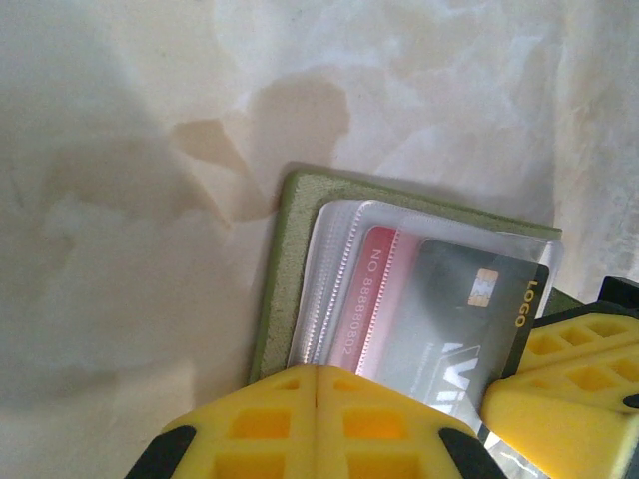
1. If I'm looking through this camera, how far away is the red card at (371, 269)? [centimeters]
9.2 centimeters, roughly.
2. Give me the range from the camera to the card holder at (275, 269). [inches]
Roughly 3.4 inches.
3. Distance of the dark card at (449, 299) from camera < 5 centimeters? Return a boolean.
false
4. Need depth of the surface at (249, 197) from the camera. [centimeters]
The depth is 7.8 centimeters.
